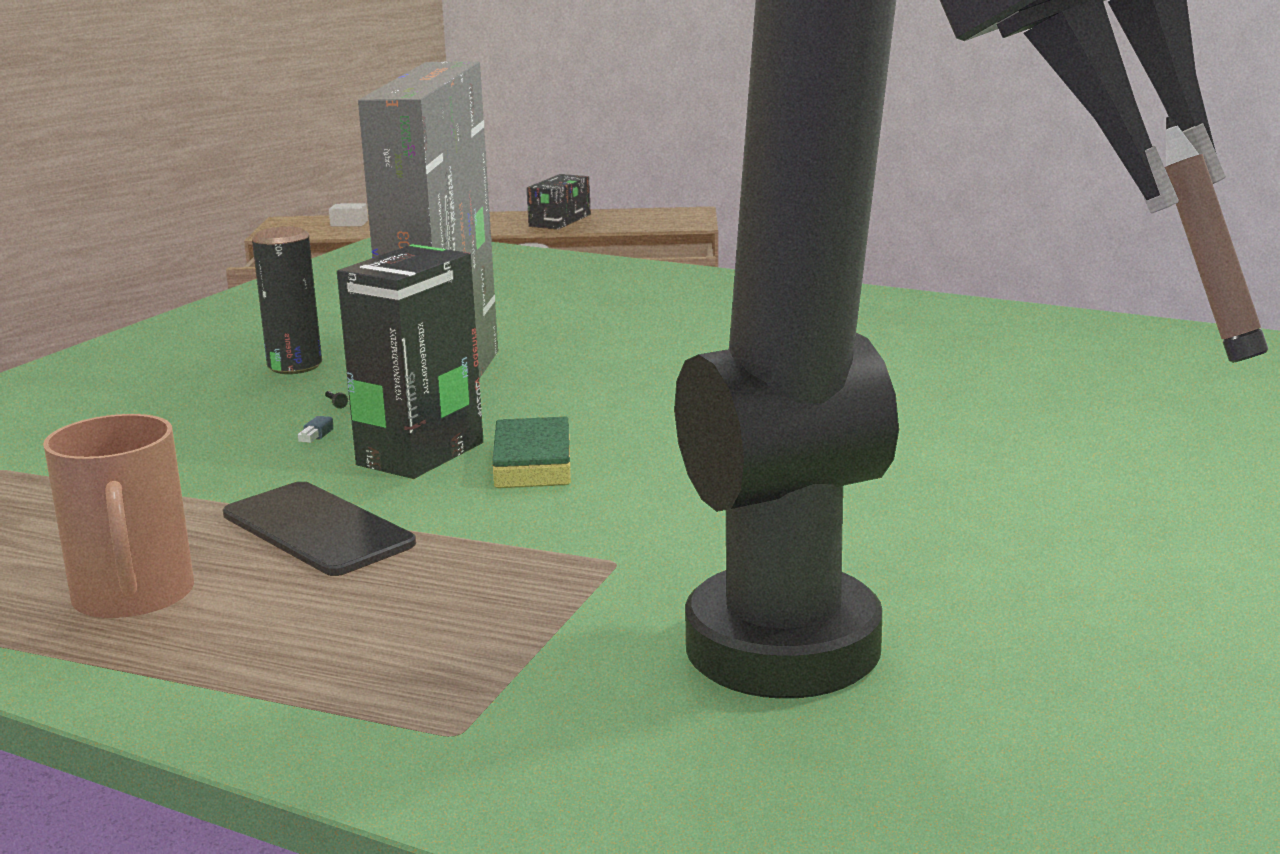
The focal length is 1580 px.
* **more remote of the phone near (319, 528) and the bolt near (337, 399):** the bolt
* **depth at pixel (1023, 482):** 48.0 in
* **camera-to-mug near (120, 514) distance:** 39.1 in
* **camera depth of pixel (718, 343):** 61.7 in
